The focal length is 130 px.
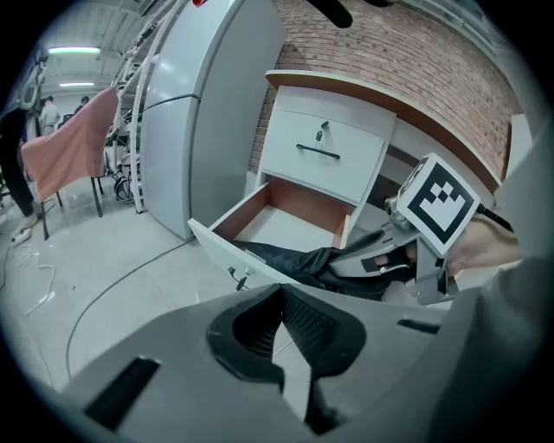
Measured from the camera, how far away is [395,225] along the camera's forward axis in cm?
12.3

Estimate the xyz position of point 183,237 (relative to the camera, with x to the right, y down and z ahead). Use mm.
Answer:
(-492, 94, 592)

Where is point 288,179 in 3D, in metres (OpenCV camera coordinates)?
(0.033, -0.117, 0.368)

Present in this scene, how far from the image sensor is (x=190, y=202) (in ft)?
1.84

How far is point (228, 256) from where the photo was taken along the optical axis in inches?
8.26

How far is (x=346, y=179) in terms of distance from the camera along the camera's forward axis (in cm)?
30.0

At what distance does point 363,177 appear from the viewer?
283 mm

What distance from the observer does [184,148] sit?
40.8cm

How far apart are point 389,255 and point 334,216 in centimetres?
29.6

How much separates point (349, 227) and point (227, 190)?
2.427ft

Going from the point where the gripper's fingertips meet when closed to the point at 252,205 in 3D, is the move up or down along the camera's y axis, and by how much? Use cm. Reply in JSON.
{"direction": "up", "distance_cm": 9.8}

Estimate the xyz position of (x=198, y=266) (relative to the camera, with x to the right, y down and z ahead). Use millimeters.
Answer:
(-368, 223, 538)

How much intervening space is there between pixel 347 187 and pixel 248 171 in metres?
0.86

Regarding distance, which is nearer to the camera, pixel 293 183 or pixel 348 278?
pixel 348 278

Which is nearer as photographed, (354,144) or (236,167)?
(354,144)

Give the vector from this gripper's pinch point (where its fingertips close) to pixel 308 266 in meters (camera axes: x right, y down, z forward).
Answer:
(0.044, 0.024, 0.095)

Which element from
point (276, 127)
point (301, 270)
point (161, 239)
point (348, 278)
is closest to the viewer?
point (348, 278)

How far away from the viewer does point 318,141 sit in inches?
11.59

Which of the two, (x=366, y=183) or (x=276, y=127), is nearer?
(x=366, y=183)

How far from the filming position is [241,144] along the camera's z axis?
28.73 inches

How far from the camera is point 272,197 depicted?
47.4 centimetres

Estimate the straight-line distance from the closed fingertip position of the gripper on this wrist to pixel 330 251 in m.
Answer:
0.11

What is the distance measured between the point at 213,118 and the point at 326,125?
0.50 m

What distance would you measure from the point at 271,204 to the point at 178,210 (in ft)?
1.45

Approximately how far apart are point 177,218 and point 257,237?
1.526ft

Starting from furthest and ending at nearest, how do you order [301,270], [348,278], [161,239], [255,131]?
[255,131] > [161,239] > [301,270] > [348,278]

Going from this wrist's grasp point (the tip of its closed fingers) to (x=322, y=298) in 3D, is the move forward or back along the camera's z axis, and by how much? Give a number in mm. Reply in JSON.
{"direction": "back", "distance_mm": 36}
